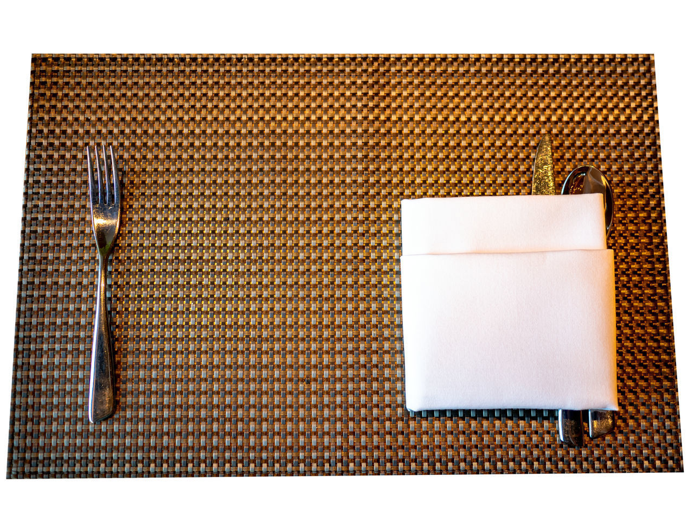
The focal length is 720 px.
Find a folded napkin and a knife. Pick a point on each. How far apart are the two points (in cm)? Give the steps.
Folded napkin: at (508, 304), depth ~ 47.5 cm
Knife: at (550, 189), depth ~ 51.6 cm
Difference across the image ~ 8.8 cm
Depth difference = 51.6 - 47.5 = 4.1 cm
Distance = sqrt(difference across the image**2 + depth difference**2) = sqrt(8.8**2 + 4.1**2) = 9.7 cm
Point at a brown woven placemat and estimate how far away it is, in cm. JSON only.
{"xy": [309, 259], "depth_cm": 51.5}
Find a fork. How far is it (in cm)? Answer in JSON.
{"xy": [105, 247], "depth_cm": 50.9}
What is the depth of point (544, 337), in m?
0.472
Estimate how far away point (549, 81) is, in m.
0.537
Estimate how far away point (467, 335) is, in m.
0.474
